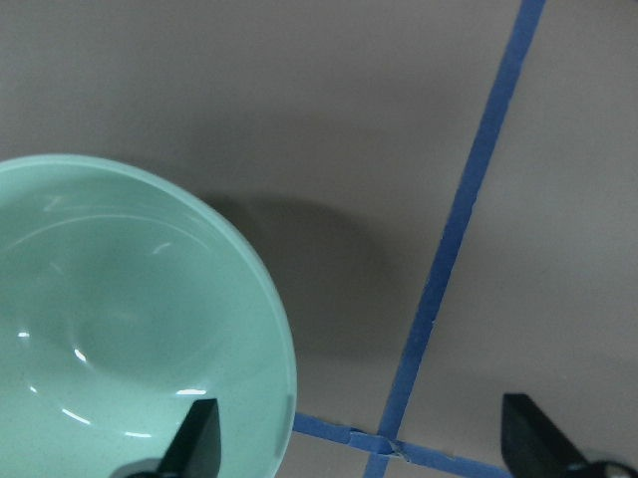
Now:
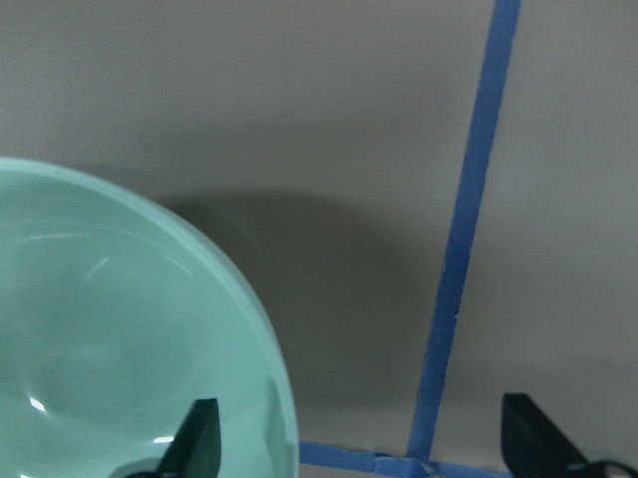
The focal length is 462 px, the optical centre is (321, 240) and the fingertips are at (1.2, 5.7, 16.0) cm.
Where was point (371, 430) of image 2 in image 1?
[350, 409]
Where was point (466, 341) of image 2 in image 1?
[441, 341]
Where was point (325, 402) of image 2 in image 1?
[312, 380]
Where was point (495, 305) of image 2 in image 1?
[472, 311]
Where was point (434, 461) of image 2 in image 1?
[400, 441]
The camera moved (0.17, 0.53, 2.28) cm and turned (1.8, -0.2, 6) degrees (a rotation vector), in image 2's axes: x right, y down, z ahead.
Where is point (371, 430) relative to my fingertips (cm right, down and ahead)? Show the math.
Match in image 1: (350, 409)
Lens distortion: small
Without the rotation = (350, 409) rotated by (-1.8, 0.2, -6) degrees = (370, 422)
Disparity in y = 422 - 430 = -8 px, too small to triangulate
Depth ~ 19.1 cm
Right of the camera = (x - centre x) * depth / focal length = (371 - 321) * 19.1 / 462 = 2.1 cm
Down from the camera = (y - centre y) * depth / focal length = (430 - 240) * 19.1 / 462 = 7.9 cm
Offset = (right, down, depth) - fingertips = (2.1, 7.9, 19.1) - (1.2, 5.7, 16.0) = (0.9, 2.2, 3.1) cm
Between the fingers? no
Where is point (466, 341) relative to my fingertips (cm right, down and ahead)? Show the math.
Match in image 1: (441, 341)
Lens distortion: small
Without the rotation = (441, 341) rotated by (-1.8, 0.2, -6) degrees = (454, 343)
Disparity in x = 454 - 466 = -12 px
Pixels from centre = 454 - 321 = 133 px
Depth = (focal length * move right - pixels from centre * move ahead) / disparity = (462 * 0.17 - 133 * 2.28) / (-12) = (78.54 - 303.24) / (-12) = -224.7 / (-12) = 18.7 cm
Right of the camera = (x - centre x) * depth / focal length = (466 - 321) * 18.7 / 462 = 5.9 cm
Down from the camera = (y - centre y) * depth / focal length = (341 - 240) * 18.7 / 462 = 4.1 cm
Offset = (right, down, depth) - fingertips = (5.9, 4.1, 18.7) - (1.2, 5.7, 16.0) = (4.7, -1.6, 2.7) cm
Between the fingers? no
